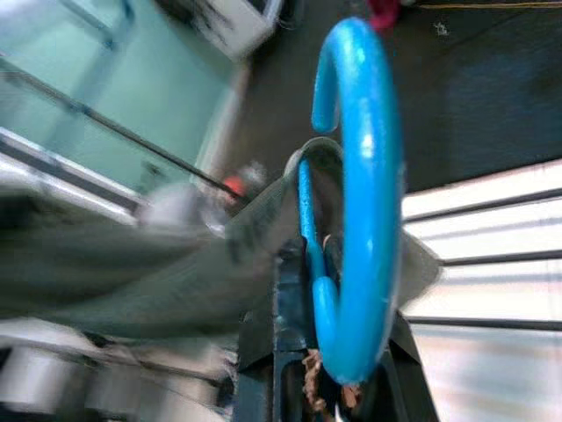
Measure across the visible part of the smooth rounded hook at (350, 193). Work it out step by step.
True size ≈ 6.0 cm
Endpoints: (350, 18), (350, 384)
Size in the image = 384 - 18 = 366 px
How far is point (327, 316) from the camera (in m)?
0.067
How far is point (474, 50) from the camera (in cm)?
91.5
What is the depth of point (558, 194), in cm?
57.9
